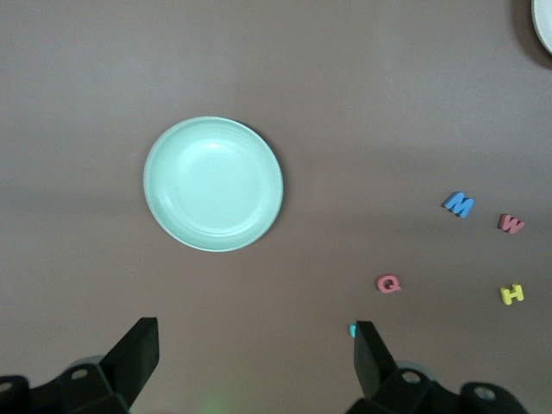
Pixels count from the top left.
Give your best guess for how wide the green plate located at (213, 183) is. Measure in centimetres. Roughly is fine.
approx. 20cm
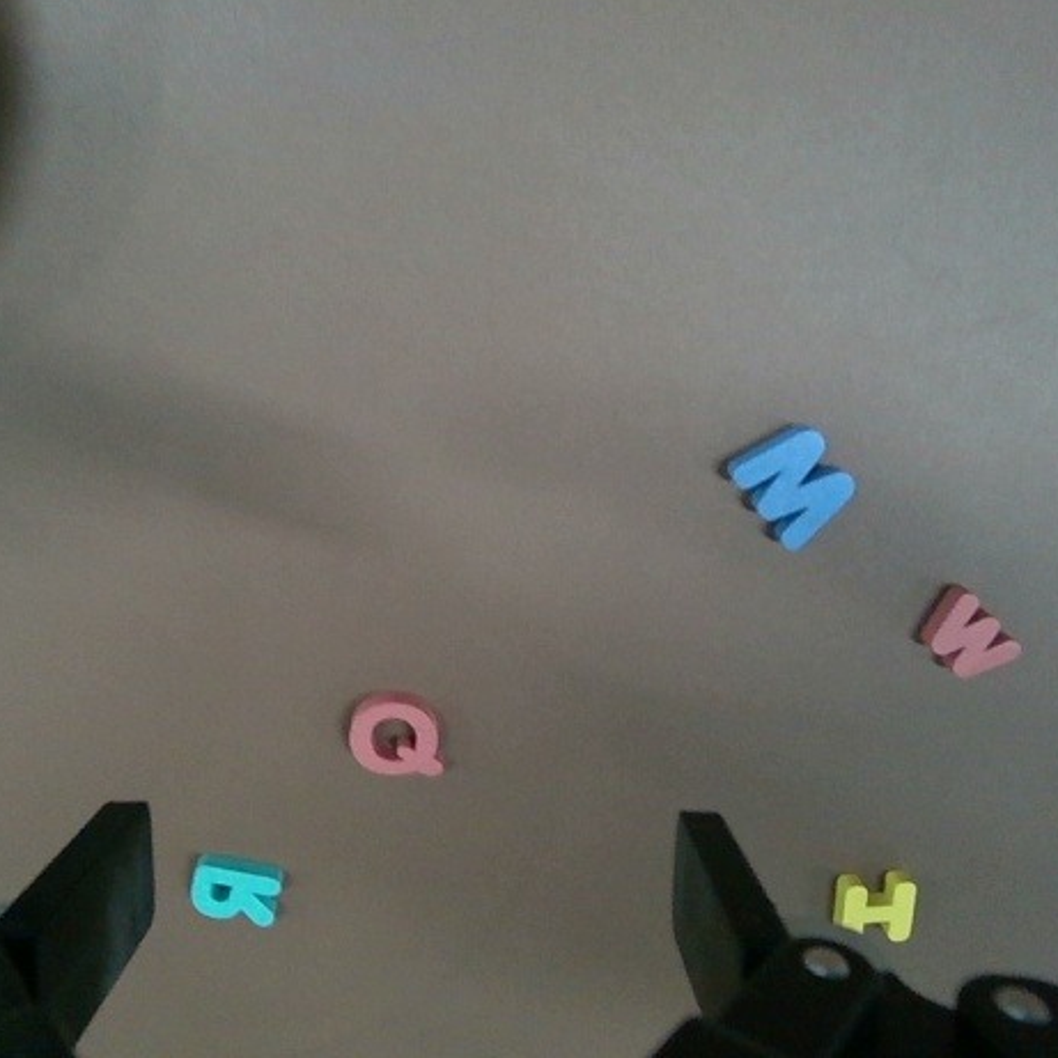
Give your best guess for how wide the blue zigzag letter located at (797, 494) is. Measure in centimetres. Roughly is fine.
approx. 3cm
